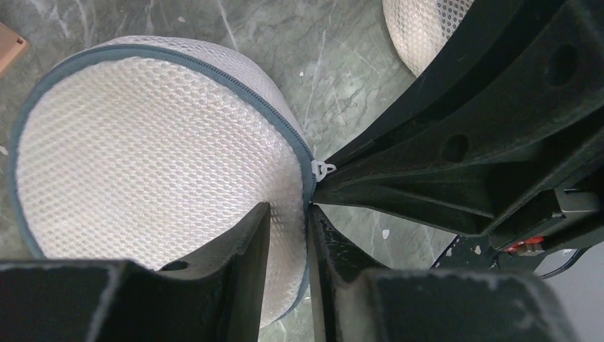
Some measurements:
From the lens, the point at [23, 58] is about 21.8 cm away.
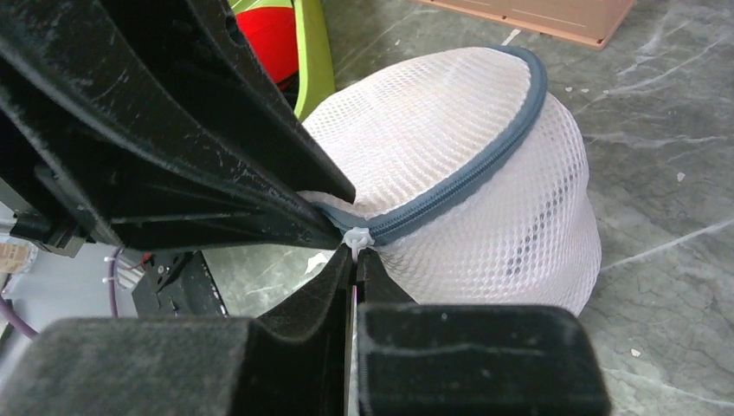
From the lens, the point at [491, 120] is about 14.9 cm away.
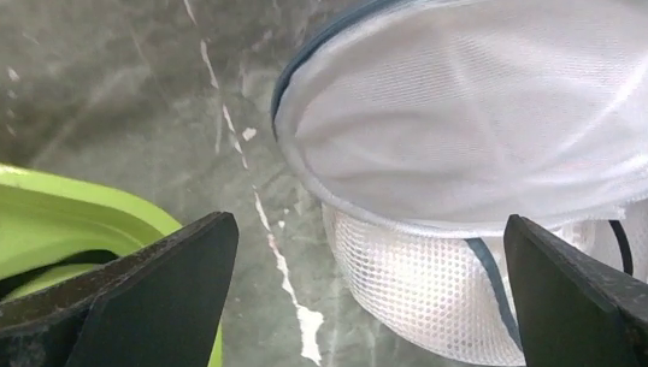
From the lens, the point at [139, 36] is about 32.1 cm away.
